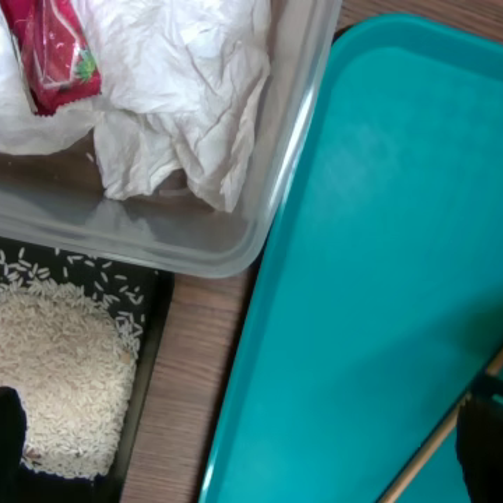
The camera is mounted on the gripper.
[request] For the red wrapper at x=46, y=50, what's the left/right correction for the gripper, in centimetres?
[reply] left 9 cm
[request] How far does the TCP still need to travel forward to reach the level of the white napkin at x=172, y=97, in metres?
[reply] 0.17 m
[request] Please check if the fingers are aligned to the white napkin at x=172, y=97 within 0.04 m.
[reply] no
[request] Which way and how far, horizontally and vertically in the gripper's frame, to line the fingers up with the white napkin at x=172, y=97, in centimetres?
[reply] left 3 cm, up 4 cm
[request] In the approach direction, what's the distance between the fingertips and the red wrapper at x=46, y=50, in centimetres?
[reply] 16 cm
